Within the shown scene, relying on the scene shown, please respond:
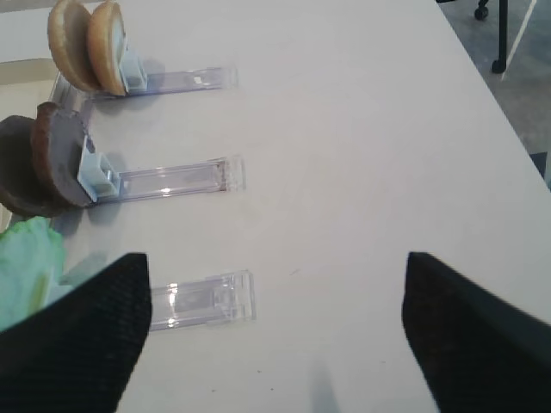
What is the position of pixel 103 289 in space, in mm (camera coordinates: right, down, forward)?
(-39, 21, 94)

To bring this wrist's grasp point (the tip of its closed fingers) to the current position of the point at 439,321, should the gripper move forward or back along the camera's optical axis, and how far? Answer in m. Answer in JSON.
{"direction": "back", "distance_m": 0.022}

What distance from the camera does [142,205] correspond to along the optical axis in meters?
0.350

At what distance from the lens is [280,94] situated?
43.7 centimetres

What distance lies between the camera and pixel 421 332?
11.0cm

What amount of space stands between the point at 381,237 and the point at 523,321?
252 millimetres

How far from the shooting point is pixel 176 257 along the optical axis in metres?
0.322

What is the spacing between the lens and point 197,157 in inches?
15.12

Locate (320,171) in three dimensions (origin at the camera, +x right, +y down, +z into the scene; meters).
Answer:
(0.038, -0.019, 0.372)

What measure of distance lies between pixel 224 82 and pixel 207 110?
0.046 m

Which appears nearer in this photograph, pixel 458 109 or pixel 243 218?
pixel 243 218

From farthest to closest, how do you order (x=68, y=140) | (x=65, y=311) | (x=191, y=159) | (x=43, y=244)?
1. (x=191, y=159)
2. (x=68, y=140)
3. (x=43, y=244)
4. (x=65, y=311)

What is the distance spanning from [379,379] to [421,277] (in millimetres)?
191

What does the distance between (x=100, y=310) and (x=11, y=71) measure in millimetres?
450

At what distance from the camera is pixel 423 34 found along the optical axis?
49.7 cm

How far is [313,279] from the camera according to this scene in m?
0.310

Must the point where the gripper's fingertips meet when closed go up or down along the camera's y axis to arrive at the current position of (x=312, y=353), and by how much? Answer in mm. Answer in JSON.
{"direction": "down", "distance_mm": 81}

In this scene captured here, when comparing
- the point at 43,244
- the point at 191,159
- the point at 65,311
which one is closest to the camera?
the point at 65,311

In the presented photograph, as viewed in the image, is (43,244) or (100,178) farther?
(100,178)

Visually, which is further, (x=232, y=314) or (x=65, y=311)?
(x=232, y=314)

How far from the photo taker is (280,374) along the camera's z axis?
0.893 feet

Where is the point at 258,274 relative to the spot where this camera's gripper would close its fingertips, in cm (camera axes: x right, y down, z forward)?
(-1.4, 3.6, 19.0)

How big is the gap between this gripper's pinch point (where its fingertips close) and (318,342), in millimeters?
180

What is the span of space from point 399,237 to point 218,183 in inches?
6.19

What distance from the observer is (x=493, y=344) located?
0.078 meters

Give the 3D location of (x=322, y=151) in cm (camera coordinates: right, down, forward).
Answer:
(4.1, -3.9, 38.7)

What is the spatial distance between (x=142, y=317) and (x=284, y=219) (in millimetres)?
232
